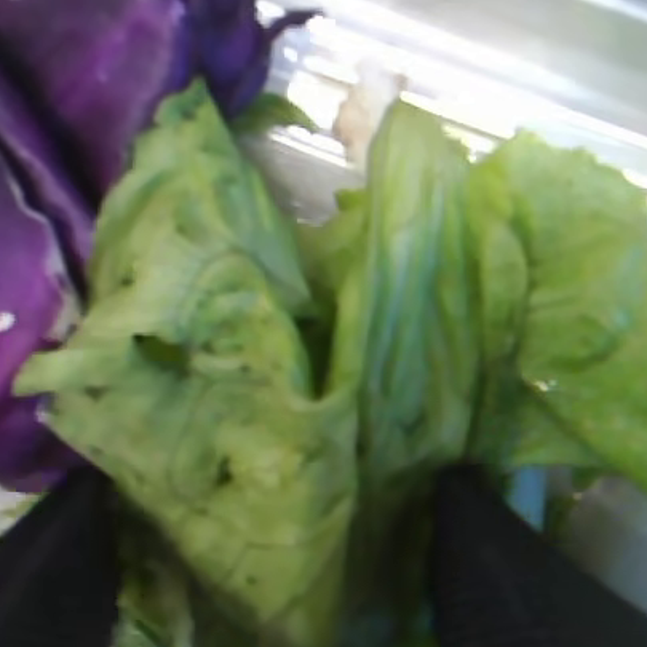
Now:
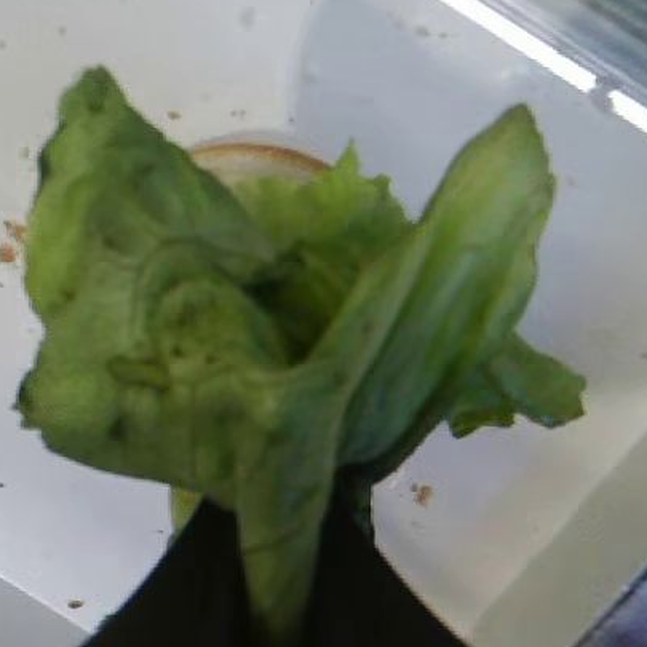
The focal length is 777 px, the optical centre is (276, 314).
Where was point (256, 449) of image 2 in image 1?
moved
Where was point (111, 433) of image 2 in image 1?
moved
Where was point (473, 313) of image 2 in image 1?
moved
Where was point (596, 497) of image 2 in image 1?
out of view
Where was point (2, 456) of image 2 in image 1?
out of view
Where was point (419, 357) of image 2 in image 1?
moved
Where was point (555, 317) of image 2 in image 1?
out of view
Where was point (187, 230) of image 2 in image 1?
moved
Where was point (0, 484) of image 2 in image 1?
out of view
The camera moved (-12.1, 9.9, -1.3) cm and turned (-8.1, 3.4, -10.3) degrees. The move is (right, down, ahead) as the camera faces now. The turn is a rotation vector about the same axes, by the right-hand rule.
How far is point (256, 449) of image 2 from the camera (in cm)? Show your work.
Match in image 1: it moved, so can't triangulate
Depth ≈ 8.7 cm
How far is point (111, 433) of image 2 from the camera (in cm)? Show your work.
Match in image 1: it moved, so can't triangulate
Depth ≈ 9.2 cm
